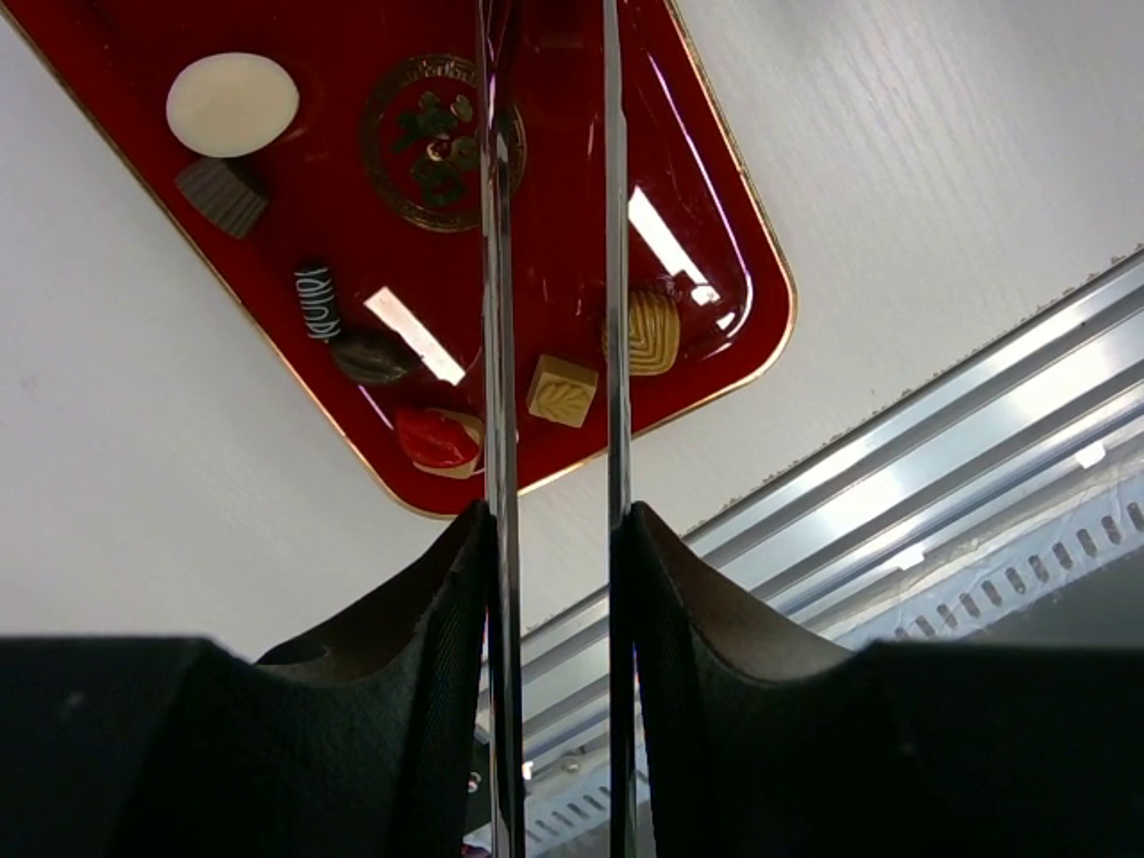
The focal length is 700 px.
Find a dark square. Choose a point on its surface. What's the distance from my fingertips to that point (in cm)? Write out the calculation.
Where the fingertips would meet: pixel (558, 518), depth ~ 14.9 cm
Dark square: pixel (222, 192), depth ~ 22.4 cm
Ahead = object depth - fingertip depth = 22.4 - 14.9 = 7.5 cm
Right of the fingertips ~ -11.0 cm
Down from the fingertips ~ -9.6 cm
Straight-line distance = sqrt(ahead**2 + right**2 + down**2) = sqrt(7.5**2 + (-11.0)**2 + (-9.6)**2) = 16.4 cm
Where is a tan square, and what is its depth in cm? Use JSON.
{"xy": [562, 392], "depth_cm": 26.1}
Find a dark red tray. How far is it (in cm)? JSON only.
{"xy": [706, 233], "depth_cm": 24.7}
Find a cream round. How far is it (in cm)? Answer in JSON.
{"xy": [233, 100], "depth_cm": 21.1}
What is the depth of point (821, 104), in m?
0.230
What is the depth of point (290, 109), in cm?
21.5
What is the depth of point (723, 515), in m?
0.303
